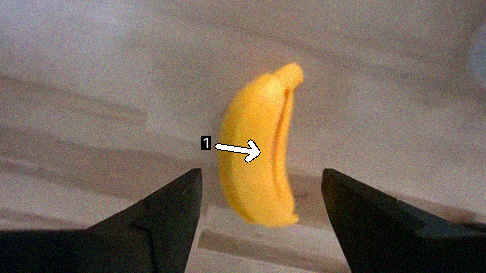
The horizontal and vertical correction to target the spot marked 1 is 0.4 cm left and 1.0 cm up.
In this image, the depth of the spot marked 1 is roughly 11.5 cm.
